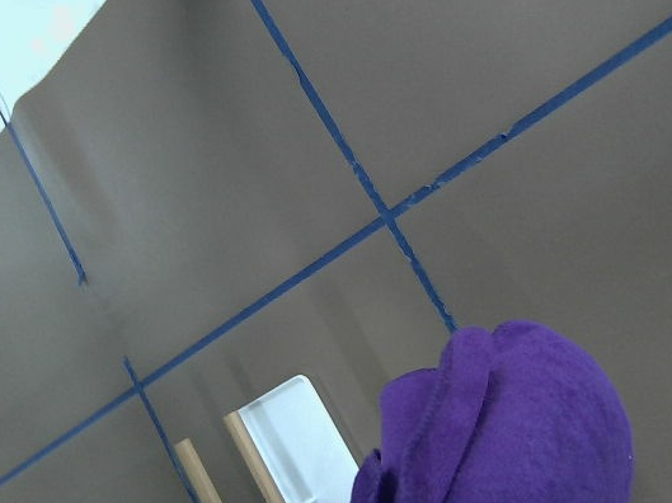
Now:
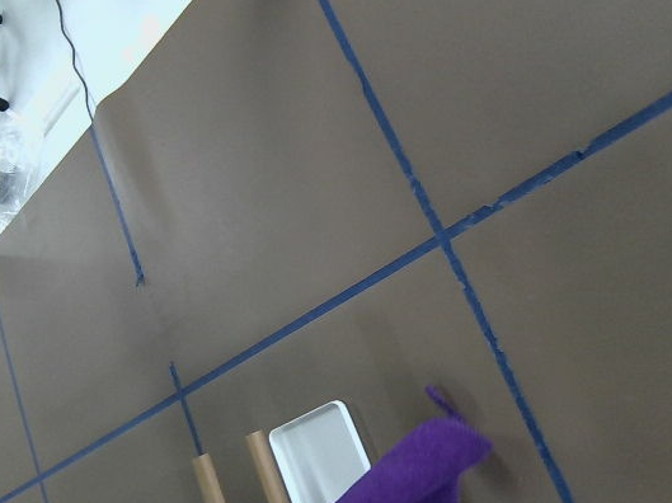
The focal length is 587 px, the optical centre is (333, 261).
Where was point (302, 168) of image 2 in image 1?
[246, 159]
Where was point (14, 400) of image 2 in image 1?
out of view
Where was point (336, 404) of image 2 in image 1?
[299, 378]
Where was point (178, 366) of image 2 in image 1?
[133, 360]
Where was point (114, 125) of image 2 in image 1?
[37, 122]
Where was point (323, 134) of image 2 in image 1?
[264, 125]
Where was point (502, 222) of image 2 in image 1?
[441, 200]
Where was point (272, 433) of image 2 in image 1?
[240, 412]
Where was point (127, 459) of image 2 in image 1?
[86, 456]
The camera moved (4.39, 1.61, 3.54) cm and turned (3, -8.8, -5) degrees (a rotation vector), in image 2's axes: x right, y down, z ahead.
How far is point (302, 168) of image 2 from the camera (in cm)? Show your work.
Match in image 1: (246, 159)
Lens distortion: small
With the camera's turn undone = (246, 159) rotated by (-3, 8.8, 5) degrees = (345, 188)
Parallax in x = 345 - 302 = 43 px
Pixels from centre = 345 - 333 = 12 px
Depth = (focal length · move right - pixels from centre · move ahead) / parallax = (587 · 4.39 - 12 · 3.54) / 43 = (2576.93 - 42.48) / 43 = 2534.45 / 43 = 58.9 cm
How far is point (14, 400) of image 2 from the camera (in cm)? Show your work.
Match in image 1: out of view, so can't triangulate
Estimated depth ≈ 99.8 cm
